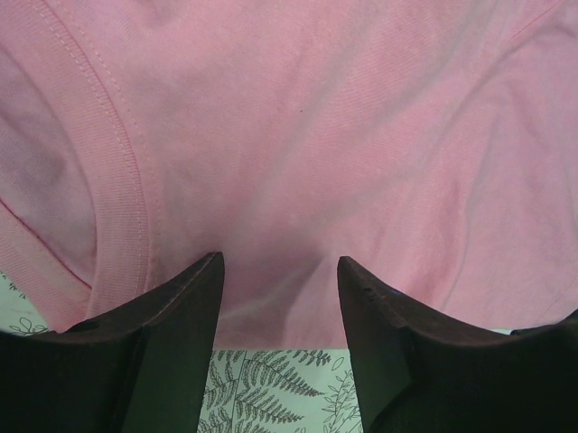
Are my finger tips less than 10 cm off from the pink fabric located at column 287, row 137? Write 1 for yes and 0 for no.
1
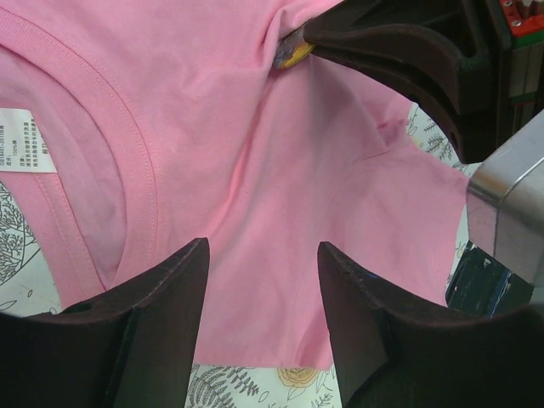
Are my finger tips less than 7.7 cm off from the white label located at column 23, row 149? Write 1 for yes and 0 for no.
0
